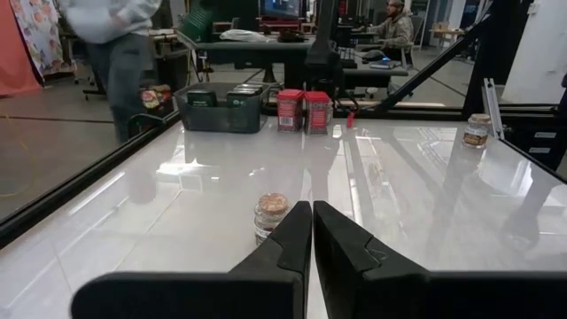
Give me the depth of the spot at pixel (90, 229). I need it in metres. 0.346 m
What's the camera's distance to the spot at pixel (319, 84)? I need it in metres. 0.713 m
distance from the spot at pixel (512, 12) to the spot at pixel (319, 84)? I need it in metres. 0.422 m
What distance separates the spot at pixel (520, 107) from the spot at pixel (461, 249)? I need it in metres. 0.623 m
Estimate the real-world distance between the spot at pixel (86, 222) and the spot at pixel (18, 303). I need it in metres. 0.114 m
Say whether the spot at pixel (461, 249) is located less than 0.15 m from the camera that shot this. True or false? false
What's the range from the camera to the spot at pixel (86, 222)? I need it in metres. 0.356 m
